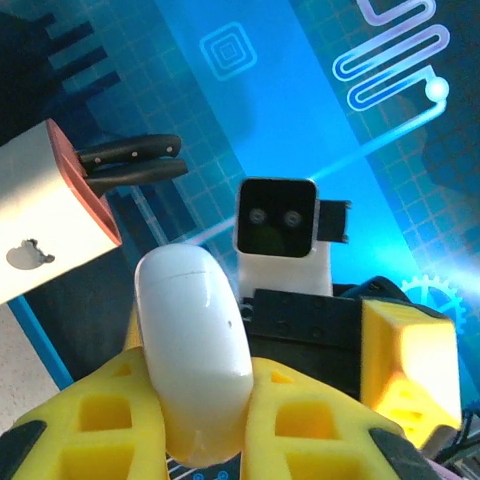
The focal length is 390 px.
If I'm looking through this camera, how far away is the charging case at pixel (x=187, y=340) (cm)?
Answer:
Roughly 6.9 cm from the viewpoint.
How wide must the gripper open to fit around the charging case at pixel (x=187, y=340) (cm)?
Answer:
Probably around 1.9 cm.
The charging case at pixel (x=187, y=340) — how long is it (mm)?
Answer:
Probably 44 mm.
